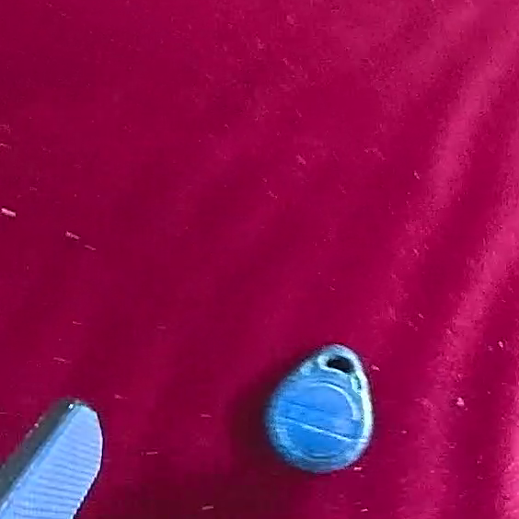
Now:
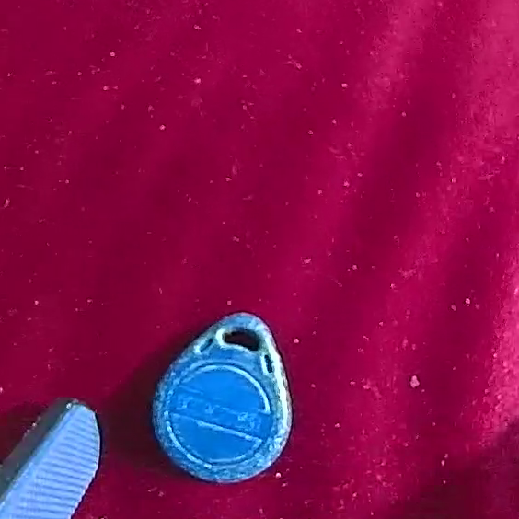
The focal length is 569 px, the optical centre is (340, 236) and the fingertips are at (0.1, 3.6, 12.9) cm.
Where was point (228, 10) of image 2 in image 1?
[323, 102]
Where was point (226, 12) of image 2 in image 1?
[322, 103]
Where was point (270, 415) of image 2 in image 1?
[358, 421]
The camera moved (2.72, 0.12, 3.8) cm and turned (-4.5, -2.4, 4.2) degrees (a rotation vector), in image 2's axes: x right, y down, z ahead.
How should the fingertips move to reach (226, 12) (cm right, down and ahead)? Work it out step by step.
Same point in image 1: (322, 103)
Lens distortion: noticeable, but triangulation still works here
Without the rotation = (322, 103) rotated by (4.5, 2.4, -4.2) degrees = (334, 56)
Shift in x = 334 - 226 = 108 px
Pixels from centre = 334 - 340 = -6 px
Depth = (focal length × move right - pixels from centre × move ahead) / shift = (569 × 2.72 - (-6) × 3.8) / 108 = (1547.68 - (-22.8)) / 108 = 1570.48 / 108 = 14.5 cm
Right of the camera ≈ -3.1 cm
Down from the camera ≈ -6.1 cm
Offset = (right, down, depth) - fingertips = (-3.1, -6.1, 14.5) - (0.1, 3.6, 12.9) = (-3.2, -9.7, 1.6) cm
Would the fingertips close on that exact spot? no
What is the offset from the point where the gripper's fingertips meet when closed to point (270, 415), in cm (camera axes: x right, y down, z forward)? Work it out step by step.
Same point in image 1: (358, 421)
Lens distortion: small
Without the rotation = (358, 421) rotated by (4.5, 2.4, -4.2) degrees = (393, 371)
Shift in x = 393 - 270 = 123 px
Pixels from centre = 393 - 340 = 53 px
Depth = (focal length × move right - pixels from centre × move ahead) / shift = (569 × 2.72 - 53 × 3.8) / 123 = (1547.68 - 201.4) / 123 = 1346.28 / 123 = 10.9 cm
Right of the camera = (x - centre x) × depth / focal length = (270 - 340) × 10.9 / 569 = -1.3 cm
Down from the camera = (y - centre y) × depth / focal length = (415 - 236) × 10.9 / 569 = 3.4 cm
Offset = (right, down, depth) - fingertips = (-1.3, 3.4, 10.9) - (0.1, 3.6, 12.9) = (-1.4, -0.2, -2.0) cm
Would the fingertips close on that exact spot? yes
